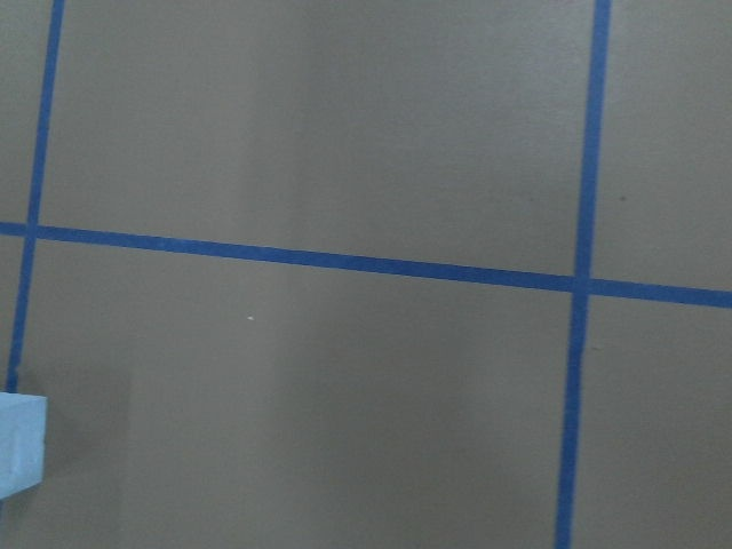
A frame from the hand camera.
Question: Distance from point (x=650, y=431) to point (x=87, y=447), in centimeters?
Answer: 37.3 centimeters

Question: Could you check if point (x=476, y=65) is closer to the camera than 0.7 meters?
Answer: yes

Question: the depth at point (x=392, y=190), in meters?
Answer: 0.351 meters

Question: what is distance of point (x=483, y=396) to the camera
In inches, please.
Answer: 13.1 inches

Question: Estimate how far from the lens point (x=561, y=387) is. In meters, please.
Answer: 0.327 meters

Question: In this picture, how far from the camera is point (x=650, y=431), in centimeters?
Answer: 31.8 centimeters

